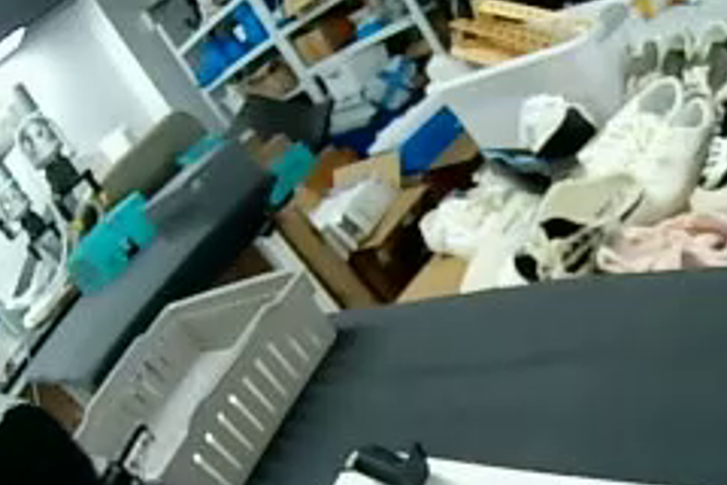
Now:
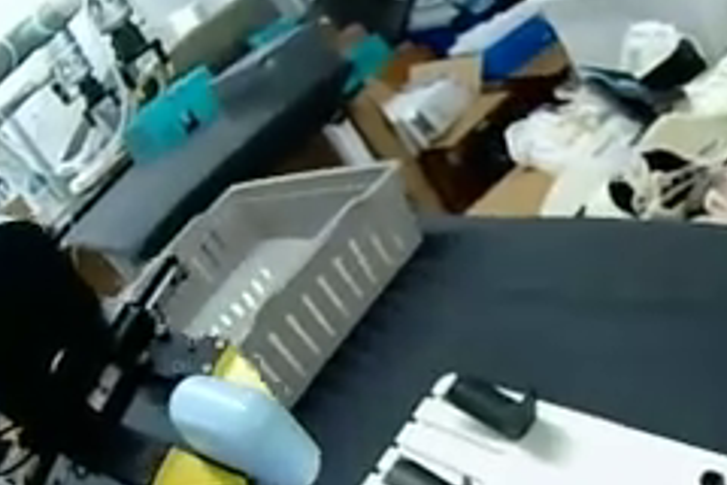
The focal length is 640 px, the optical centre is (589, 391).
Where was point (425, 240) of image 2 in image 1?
[339, 335]
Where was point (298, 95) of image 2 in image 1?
[227, 211]
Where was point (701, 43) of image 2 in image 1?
[588, 109]
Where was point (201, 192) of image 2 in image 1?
[143, 315]
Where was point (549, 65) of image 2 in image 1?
[462, 152]
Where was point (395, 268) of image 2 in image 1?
[313, 363]
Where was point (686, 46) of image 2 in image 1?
[573, 114]
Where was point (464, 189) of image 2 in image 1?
[395, 283]
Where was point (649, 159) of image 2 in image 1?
[547, 228]
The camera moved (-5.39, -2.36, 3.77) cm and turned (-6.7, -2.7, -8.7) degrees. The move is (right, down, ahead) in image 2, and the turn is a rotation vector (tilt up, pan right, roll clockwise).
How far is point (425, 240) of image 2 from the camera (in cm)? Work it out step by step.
In image 1: (339, 335)
Lens distortion: too large to triangulate
Depth by eye ≈ 55.2 cm
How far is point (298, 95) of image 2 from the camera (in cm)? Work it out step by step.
In image 1: (227, 211)
Lens distortion: too large to triangulate
Depth by eye ≈ 125.3 cm
